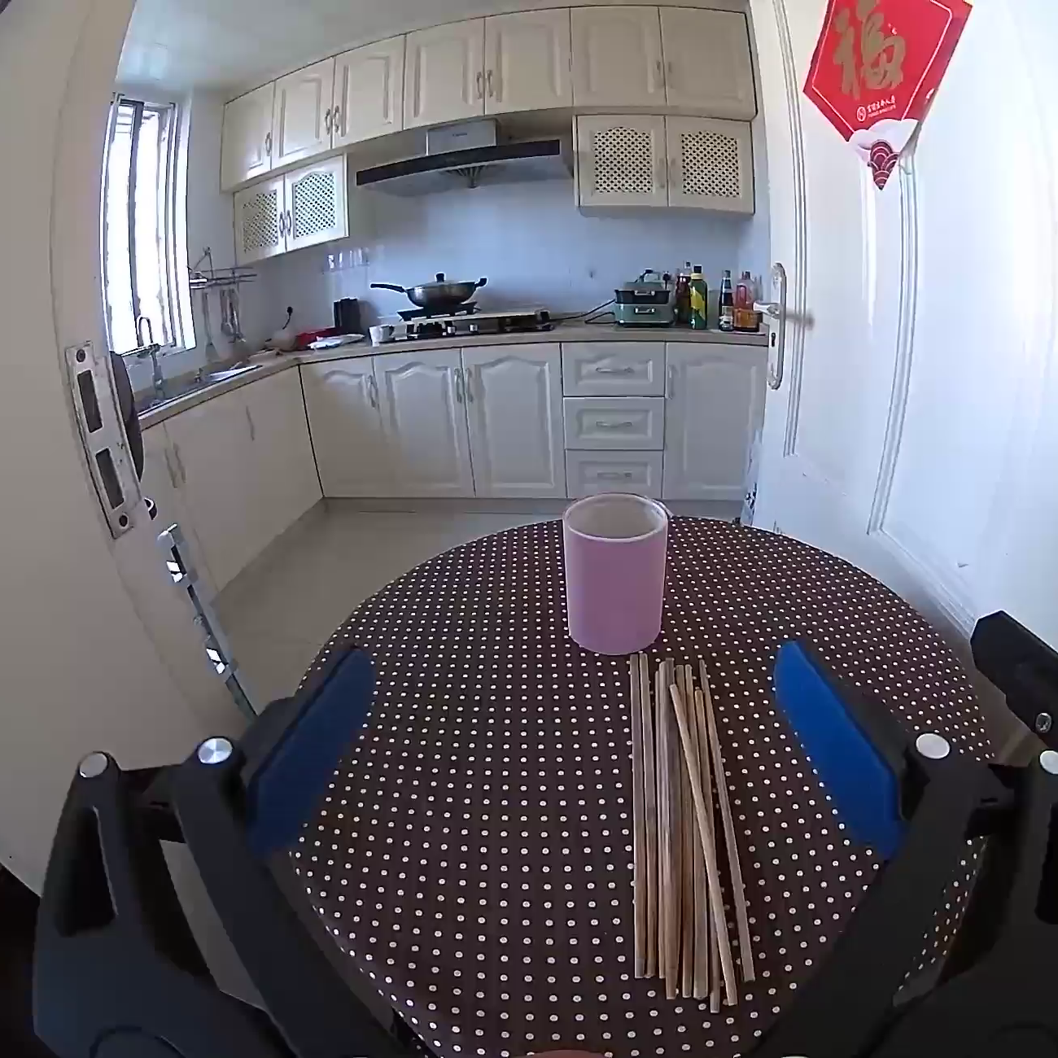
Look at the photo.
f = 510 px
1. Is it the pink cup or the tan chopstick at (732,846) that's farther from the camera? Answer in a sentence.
Ranking the pink cup and the tan chopstick at (732,846) by depth, the farther comes out as the pink cup.
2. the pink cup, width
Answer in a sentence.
For the pink cup, the width is 8 centimetres.
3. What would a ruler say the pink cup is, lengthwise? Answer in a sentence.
Taking its longest dimension, the pink cup measures about 13 centimetres.
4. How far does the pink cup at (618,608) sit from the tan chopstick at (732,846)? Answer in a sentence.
The tan chopstick at (732,846) and the pink cup at (618,608) are 20 centimetres apart.
